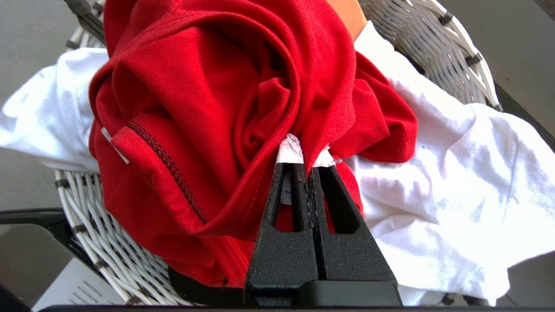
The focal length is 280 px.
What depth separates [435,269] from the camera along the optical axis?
20.5cm

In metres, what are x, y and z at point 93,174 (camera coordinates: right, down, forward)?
(-0.176, 0.018, 0.266)

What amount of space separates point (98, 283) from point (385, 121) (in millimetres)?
362

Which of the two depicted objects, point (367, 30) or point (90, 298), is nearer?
point (367, 30)

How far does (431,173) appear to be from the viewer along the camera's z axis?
20.5 cm

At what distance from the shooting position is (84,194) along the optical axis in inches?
9.97

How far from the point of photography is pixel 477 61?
209mm

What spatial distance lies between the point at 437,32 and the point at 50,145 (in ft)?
1.058

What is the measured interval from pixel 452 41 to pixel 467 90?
0.041 metres

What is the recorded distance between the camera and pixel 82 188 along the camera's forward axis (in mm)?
251

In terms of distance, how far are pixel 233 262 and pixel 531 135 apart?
0.719 feet

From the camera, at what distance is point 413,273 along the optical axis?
207mm

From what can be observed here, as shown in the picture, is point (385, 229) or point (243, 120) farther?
point (385, 229)

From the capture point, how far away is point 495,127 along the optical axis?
0.645ft

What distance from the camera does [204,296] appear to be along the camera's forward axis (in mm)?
275

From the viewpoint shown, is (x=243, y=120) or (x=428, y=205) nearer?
(x=243, y=120)

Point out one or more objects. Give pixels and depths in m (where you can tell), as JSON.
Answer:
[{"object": "red T-shirt", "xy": [208, 108]}, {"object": "laundry basket", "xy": [100, 229], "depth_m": 0.255}]

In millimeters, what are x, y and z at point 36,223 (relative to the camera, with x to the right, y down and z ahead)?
(-288, 81, 330)
